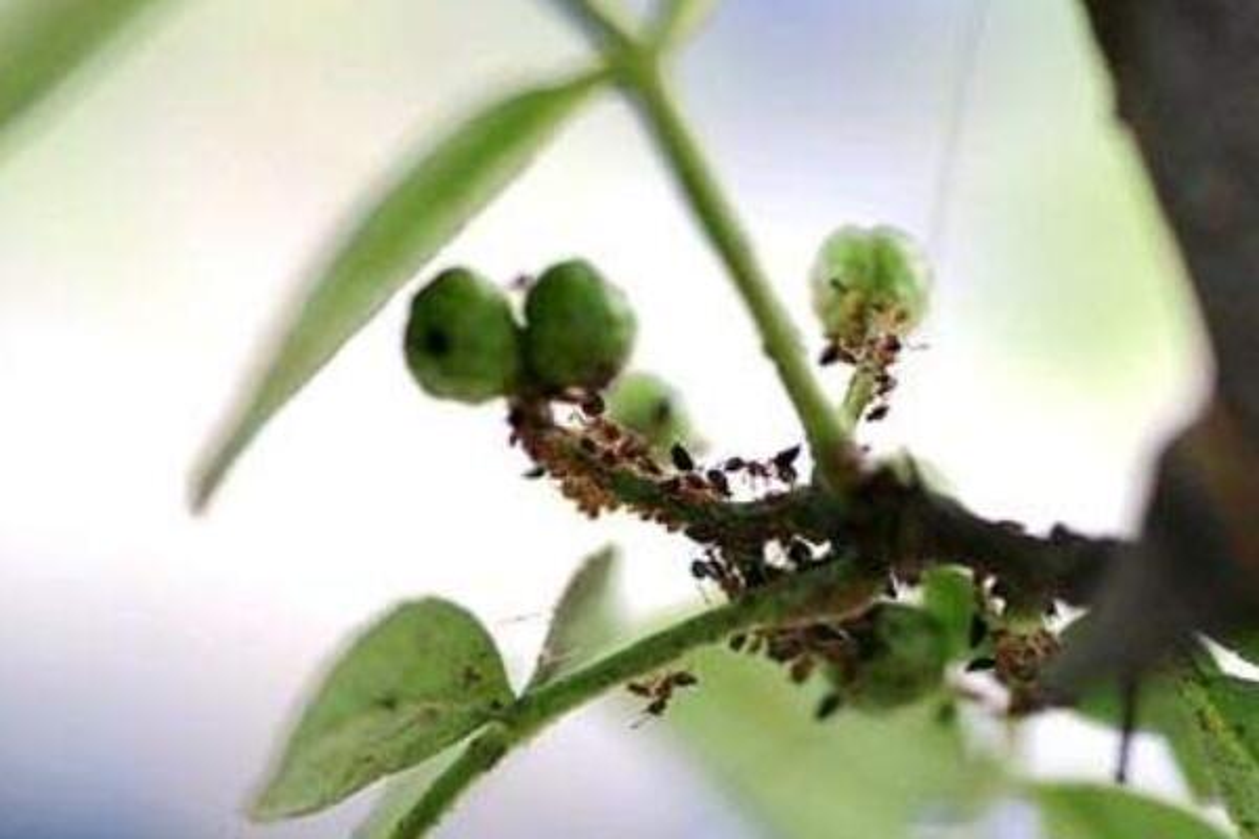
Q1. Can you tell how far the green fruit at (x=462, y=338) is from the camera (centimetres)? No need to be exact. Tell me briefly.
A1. Roughly 18 centimeters from the viewpoint.

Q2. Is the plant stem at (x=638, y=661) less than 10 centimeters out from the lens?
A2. No

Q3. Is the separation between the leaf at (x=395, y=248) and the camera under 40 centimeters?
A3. Yes

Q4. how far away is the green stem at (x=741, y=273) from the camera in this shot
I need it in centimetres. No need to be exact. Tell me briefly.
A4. Roughly 17 centimeters from the viewpoint.

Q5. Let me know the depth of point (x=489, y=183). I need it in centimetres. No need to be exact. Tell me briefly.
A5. Approximately 17 centimeters.

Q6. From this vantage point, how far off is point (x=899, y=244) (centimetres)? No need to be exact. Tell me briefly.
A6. Roughly 19 centimeters from the viewpoint.

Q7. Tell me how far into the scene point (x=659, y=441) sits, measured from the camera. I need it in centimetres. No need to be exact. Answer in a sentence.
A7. I'd say 19 centimeters.

